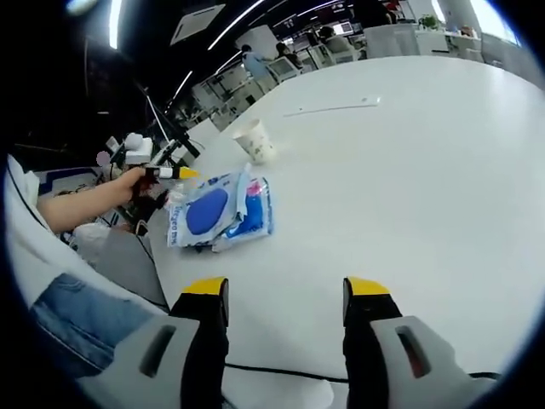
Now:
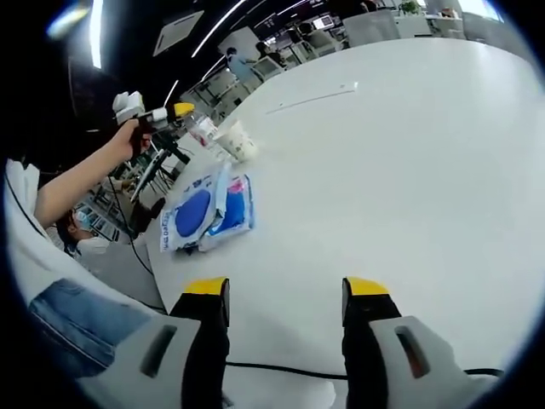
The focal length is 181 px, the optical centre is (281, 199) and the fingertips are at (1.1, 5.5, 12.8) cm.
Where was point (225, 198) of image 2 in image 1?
[245, 201]
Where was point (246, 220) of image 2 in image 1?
[265, 225]
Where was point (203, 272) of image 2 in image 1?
[213, 272]
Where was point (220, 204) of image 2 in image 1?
[240, 207]
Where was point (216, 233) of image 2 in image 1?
[234, 236]
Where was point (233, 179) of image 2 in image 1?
[251, 181]
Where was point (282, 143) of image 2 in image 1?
[302, 149]
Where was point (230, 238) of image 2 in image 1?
[246, 241]
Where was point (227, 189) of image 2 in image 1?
[246, 191]
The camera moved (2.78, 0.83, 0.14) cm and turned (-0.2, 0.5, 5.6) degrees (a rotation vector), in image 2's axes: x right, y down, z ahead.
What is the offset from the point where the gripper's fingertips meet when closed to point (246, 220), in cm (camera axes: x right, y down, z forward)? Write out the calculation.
In image 1: (265, 225)
Lens distortion: small
Without the rotation = (265, 225) rotated by (0.2, -0.5, -5.6) degrees = (266, 226)
Disparity in x = 266 - 246 = 20 px
Pixels from centre = 266 - 281 = -15 px
Depth = (focal length * move right - pixels from centre * move ahead) / disparity = (181 * 2.78 - (-15) * 0.14) / 20 = (503.18 - (-2.1)) / 20 = 505.28 / 20 = 25.3 cm
Right of the camera = (x - centre x) * depth / focal length = (246 - 281) * 25.3 / 181 = -4.9 cm
Down from the camera = (y - centre y) * depth / focal length = (220 - 199) * 25.3 / 181 = 2.9 cm
Offset = (right, down, depth) - fingertips = (-4.9, 2.9, 25.3) - (1.1, 5.5, 12.8) = (-6.0, -2.6, 12.5) cm
Between the fingers? no
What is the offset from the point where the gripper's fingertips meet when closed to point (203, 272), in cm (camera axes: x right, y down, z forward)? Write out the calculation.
In image 1: (213, 272)
Lens distortion: too large to triangulate
Depth ~ 25.0 cm
Right of the camera ~ -12.4 cm
Down from the camera ~ 11.5 cm
Offset = (right, down, depth) - fingertips = (-12.4, 11.5, 25.0) - (1.1, 5.5, 12.8) = (-13.5, 6.0, 12.2) cm
Between the fingers? no
